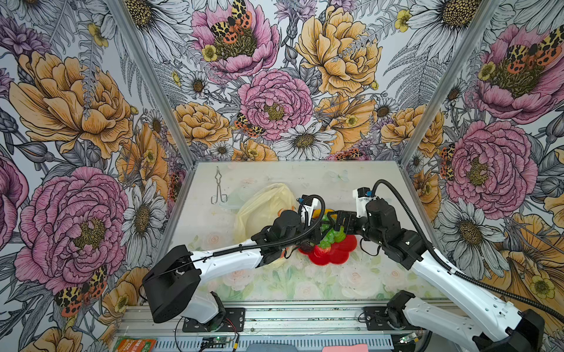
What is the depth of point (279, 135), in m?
1.147
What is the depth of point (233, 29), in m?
0.798
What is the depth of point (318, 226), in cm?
66.6
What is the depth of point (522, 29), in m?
0.642
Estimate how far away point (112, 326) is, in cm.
72.0
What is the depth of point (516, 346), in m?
0.378
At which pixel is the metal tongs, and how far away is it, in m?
(218, 176), 1.179 m
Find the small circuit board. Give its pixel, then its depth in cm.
(215, 340), 71.9 cm
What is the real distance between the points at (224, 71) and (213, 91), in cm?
10.7
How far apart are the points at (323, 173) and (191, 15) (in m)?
0.856
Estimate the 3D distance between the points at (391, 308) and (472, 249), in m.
0.415
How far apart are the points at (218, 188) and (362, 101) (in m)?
0.796
